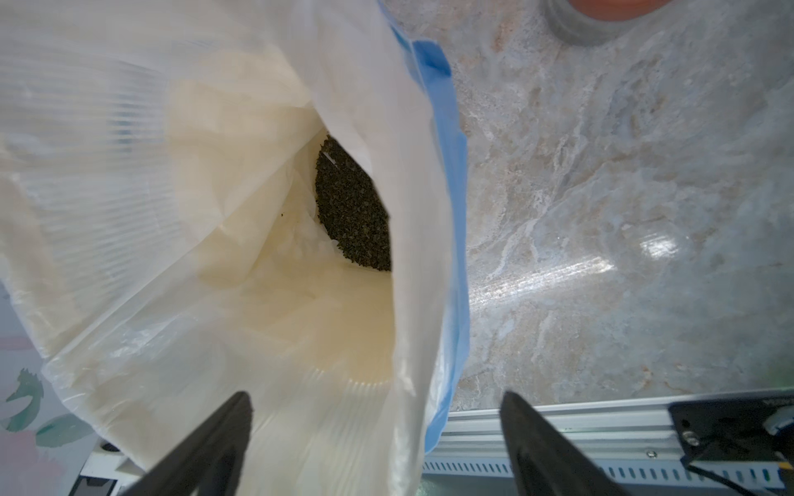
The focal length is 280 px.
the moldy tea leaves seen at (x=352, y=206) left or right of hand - Left
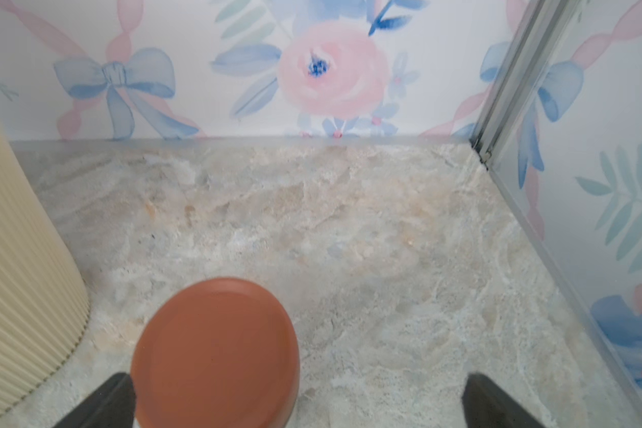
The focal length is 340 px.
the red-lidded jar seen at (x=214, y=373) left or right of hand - Left
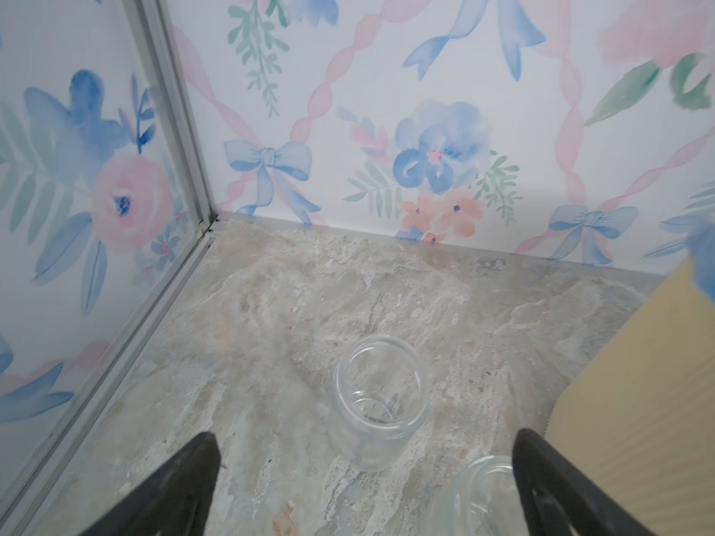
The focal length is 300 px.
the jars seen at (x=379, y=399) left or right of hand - Right
